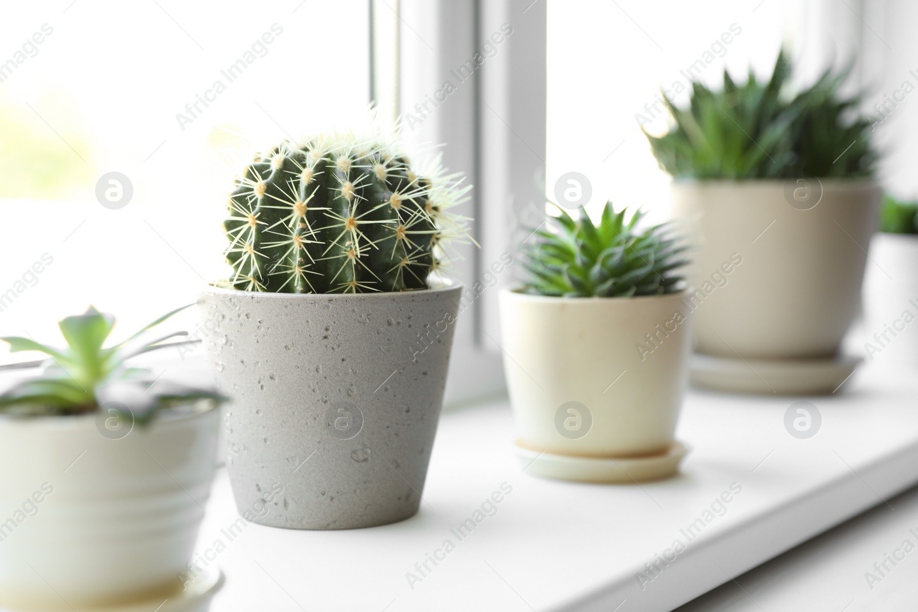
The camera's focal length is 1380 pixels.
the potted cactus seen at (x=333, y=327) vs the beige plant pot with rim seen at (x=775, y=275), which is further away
Looks like the beige plant pot with rim.
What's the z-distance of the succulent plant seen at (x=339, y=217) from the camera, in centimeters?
59.5 centimeters, roughly.
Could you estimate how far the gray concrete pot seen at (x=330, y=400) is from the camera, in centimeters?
The gray concrete pot seen at (x=330, y=400) sits about 59.9 centimeters away.
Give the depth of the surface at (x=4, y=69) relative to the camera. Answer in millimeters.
Looks like 651 millimeters.
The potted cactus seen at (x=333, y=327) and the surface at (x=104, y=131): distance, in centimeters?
Close to 19.1 centimeters.
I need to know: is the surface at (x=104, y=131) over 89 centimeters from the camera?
no
